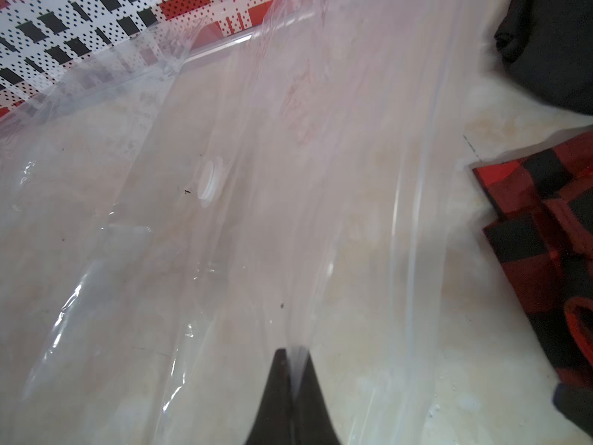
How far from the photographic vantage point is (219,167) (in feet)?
0.978

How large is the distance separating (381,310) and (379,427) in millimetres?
89

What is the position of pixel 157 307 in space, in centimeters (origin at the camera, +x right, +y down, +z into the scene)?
(-15.0, 8.6, 26.3)

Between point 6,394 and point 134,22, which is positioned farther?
point 134,22

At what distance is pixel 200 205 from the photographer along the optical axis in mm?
288

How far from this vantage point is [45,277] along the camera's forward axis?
11.35 inches

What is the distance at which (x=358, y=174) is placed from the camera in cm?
27.4

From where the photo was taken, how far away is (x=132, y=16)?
1.083 ft

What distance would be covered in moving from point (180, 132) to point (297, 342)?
0.275 metres

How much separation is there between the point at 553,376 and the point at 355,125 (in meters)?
0.277

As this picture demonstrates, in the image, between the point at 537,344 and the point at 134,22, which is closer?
the point at 537,344

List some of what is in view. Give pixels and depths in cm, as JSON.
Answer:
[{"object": "vacuum bag", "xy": [199, 251], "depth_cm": 27.4}, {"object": "round white valve", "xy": [211, 184], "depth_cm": 29.3}]

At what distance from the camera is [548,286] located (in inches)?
8.35

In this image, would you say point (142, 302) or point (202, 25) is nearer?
point (142, 302)

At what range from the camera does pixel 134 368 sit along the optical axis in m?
0.250

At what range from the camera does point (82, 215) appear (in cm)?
30.4

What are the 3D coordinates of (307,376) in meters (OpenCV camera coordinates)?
(0.003, 0.045, 0.078)

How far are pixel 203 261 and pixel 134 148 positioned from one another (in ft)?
0.587
